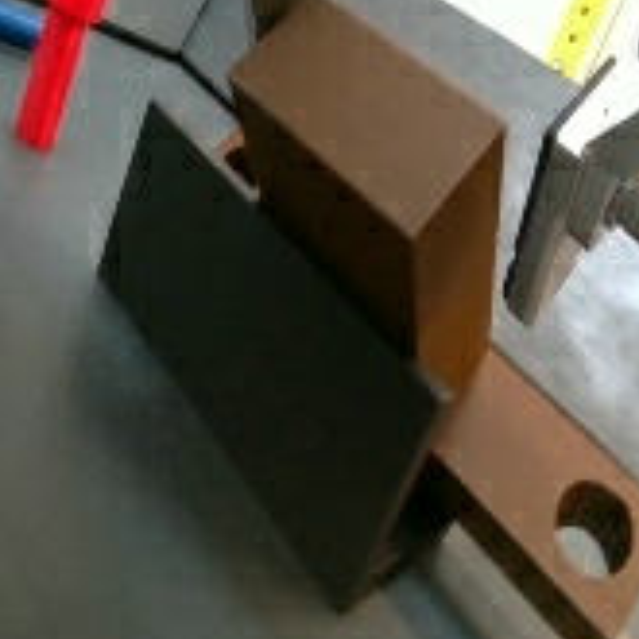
distance camera to the surface at (40, 75) - 9.6 in
shallower of the surface at (598, 385) and the surface at (121, 625) - the surface at (121, 625)
greater camera distance (the surface at (455, 249), the surface at (578, 172)) - the surface at (455, 249)
distance from camera to the surface at (396, 91) - 5.0 in
the surface at (242, 214) z distance from camera - 6.6 in
est. distance the surface at (396, 91) to the surface at (242, 214) - 2.3 in
the surface at (598, 385) to the surface at (121, 625) straight line - 11.8 in
measured distance the surface at (455, 249) to the surface at (578, 172) - 1.6 in
